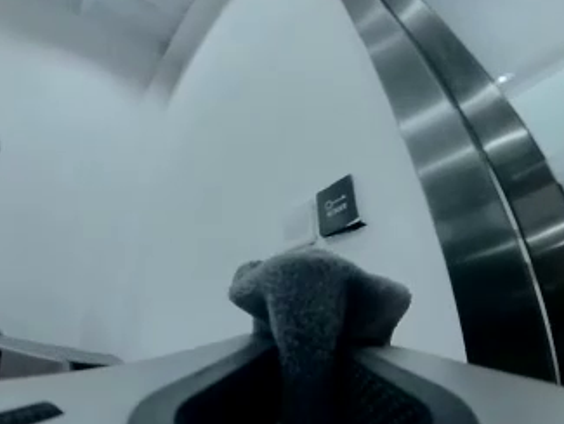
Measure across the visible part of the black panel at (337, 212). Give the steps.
Actual size ≈ 8.3 cm
Edge pixels: (330, 184), (342, 232)
Size in pixels = √((342 - 330)² + (232 - 184)²) = 49 px
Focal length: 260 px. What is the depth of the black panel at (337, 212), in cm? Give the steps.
Distance = focal length · actual size / size in pixels = 260 · 8.3 / 49 = 44.0 cm
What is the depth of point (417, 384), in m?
0.06
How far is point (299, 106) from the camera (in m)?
0.59
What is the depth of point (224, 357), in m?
0.08
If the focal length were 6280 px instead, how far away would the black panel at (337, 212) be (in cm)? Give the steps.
Distance = focal length · actual size / size in pixels = 6280 · 8.3 / 49 = 1063.8 cm
